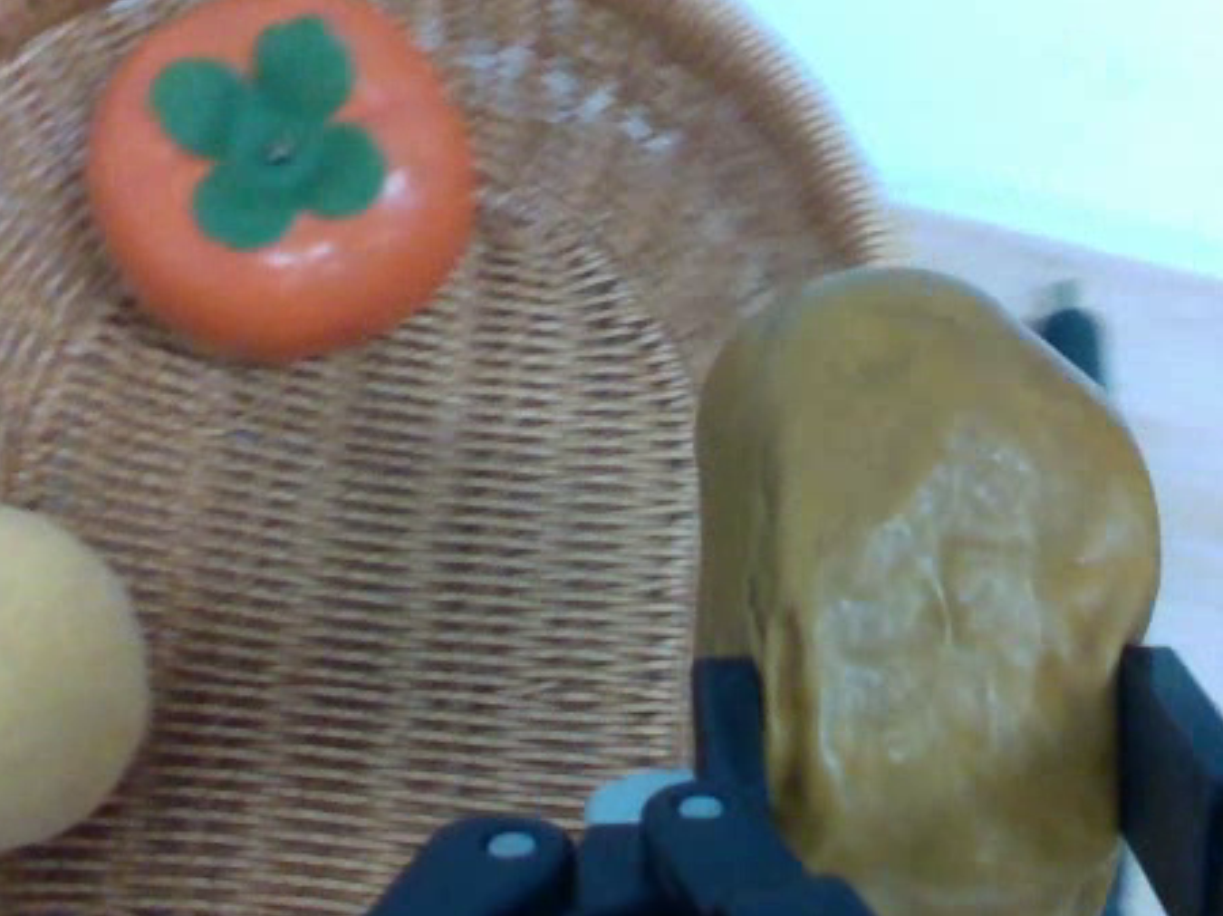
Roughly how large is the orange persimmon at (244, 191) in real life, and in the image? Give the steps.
Physical span: about 8.7 cm
Edge pixels: (113, 257), (443, 92)
Apparent span = sqrt((443 - 113)^2 + (257 - 92)^2) = 369 px
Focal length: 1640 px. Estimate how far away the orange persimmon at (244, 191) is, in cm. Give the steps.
Distance from the camera = focal length * physical span / apparent span = 1640 * 8.7 / 369 = 38.7 cm
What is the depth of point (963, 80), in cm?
46.7
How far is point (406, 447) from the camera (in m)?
0.422
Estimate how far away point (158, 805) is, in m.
0.397
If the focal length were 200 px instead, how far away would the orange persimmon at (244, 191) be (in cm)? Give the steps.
Distance from the camera = focal length * physical span / apparent span = 200 * 8.7 / 369 = 4.7 cm
